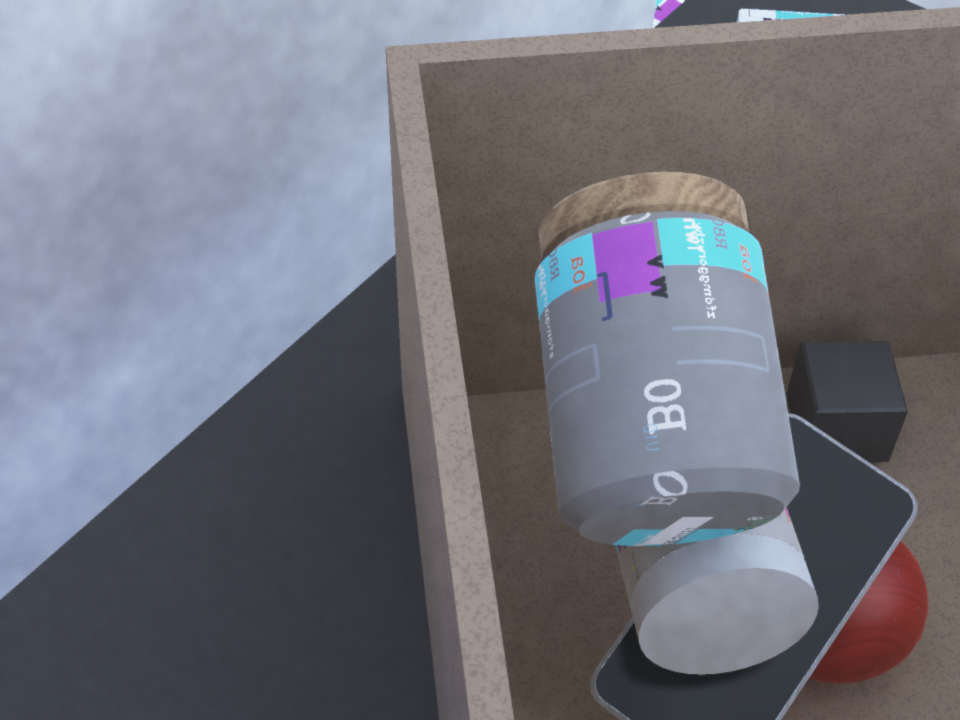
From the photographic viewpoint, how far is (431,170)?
0.552m

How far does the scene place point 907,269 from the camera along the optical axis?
72.5 centimetres

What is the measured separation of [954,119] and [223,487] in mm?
380

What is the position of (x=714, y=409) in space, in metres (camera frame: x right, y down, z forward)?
(0.074, 0.016, 0.466)

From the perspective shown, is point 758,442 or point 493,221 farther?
point 493,221

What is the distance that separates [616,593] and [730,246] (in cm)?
24.4

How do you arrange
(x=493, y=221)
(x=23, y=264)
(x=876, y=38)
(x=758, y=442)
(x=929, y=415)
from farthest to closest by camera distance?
(x=929, y=415) > (x=23, y=264) > (x=493, y=221) > (x=876, y=38) > (x=758, y=442)

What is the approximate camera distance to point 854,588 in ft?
1.973

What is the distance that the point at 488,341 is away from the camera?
0.729 meters

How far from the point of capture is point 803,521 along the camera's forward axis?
2.002 ft

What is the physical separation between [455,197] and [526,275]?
64mm

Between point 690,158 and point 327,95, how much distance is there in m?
0.270

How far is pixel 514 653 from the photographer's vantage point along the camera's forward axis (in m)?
0.667

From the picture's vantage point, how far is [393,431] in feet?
2.459

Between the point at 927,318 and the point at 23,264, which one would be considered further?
the point at 927,318

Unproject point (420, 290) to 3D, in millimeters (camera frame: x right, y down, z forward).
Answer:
(-21, -24, 514)

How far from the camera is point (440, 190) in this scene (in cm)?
64.6
